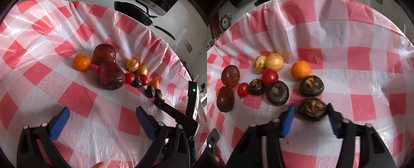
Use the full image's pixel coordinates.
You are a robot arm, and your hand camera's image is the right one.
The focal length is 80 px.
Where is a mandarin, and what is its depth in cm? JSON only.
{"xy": [300, 69], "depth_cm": 13.9}
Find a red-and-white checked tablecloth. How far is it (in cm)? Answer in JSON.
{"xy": [359, 60], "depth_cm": 14.5}
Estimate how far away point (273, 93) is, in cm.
11.6
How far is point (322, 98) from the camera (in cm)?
13.8
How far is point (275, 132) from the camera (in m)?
0.058
